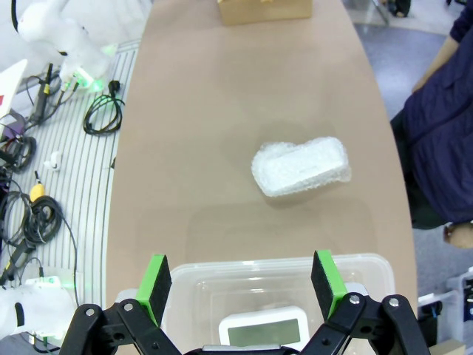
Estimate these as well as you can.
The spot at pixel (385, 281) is 10.3 cm above the work surface.
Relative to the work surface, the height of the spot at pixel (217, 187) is 0.0 cm.
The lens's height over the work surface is 47.2 cm.
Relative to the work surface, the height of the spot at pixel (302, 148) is 8.4 cm.
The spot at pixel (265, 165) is 8.2 cm above the work surface.
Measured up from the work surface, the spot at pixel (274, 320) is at 5.1 cm.
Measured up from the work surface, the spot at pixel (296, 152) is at 8.4 cm.
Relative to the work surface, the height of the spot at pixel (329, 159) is 8.1 cm.
